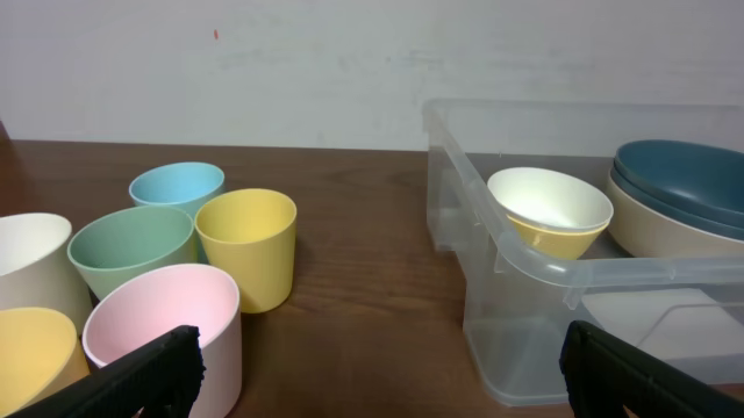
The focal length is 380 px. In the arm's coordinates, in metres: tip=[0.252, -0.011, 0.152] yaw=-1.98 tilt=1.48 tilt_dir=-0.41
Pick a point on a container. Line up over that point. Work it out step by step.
Container: at (533, 290)
Spot straight below the gripper: below the picture
Offset right in the picture ≈ 0.083 m
Offset up in the picture ≈ 0.076 m
Picture right, in the arm's axes = (cos(yaw), sin(yaw)) = (cos(-1.98), sin(-1.98)) = (-0.398, -0.917)
Picture up, in the arm's axes = (-sin(yaw), cos(yaw)) = (0.917, -0.398)
Move = offset right × picture right + offset up × picture up = 0.083 × (-0.398, -0.917) + 0.076 × (0.917, -0.398) = (0.037, -0.106) m
Goal = tip + move = (0.252, -0.011) + (0.037, -0.106) = (0.289, -0.117) m
Distance to move = √(0.037² + (-0.106)²) = 0.112 m
Lined up to begin with (within 0.02 m)? 0.112 ≥ 0.02, so no
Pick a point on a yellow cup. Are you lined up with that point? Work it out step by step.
Yellow cup: at (247, 220)
Spot straight below the gripper: below the picture
Offset right in the picture ≈ -0.106 m
Offset up in the picture ≈ 0.214 m
Picture right, in the arm's axes = (cos(yaw), sin(yaw)) = (cos(-1.98), sin(-1.98)) = (-0.398, -0.917)
Picture up, in the arm's axes = (-sin(yaw), cos(yaw)) = (0.917, -0.398)
Move = offset right × picture right + offset up × picture up = -0.106 × (-0.398, -0.917) + 0.214 × (0.917, -0.398) = (0.238, 0.012) m
Goal = tip + move = (0.252, -0.011) + (0.238, 0.012) = (0.490, 0.001) m
Distance to move = √(0.238² + 0.012²) = 0.238 m
Lined up (within 0.02 m)? 0.238 ≥ 0.02, so no
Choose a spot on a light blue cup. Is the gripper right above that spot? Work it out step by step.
Light blue cup: at (179, 185)
Spot straight below the gripper: below the picture
Offset right in the picture ≈ -0.181 m
Offset up in the picture ≈ 0.253 m
Picture right, in the arm's axes = (cos(yaw), sin(yaw)) = (cos(-1.98), sin(-1.98)) = (-0.398, -0.917)
Picture up, in the arm's axes = (-sin(yaw), cos(yaw)) = (0.917, -0.398)
Move = offset right × picture right + offset up × picture up = -0.181 × (-0.398, -0.917) + 0.253 × (0.917, -0.398) = (0.304, 0.065) m
Goal = tip + move = (0.252, -0.011) + (0.304, 0.065) = (0.556, 0.054) m
Distance to move = √(0.304² + 0.065²) = 0.311 m
Lined up (within 0.02 m)? 0.311 ≥ 0.02, so no
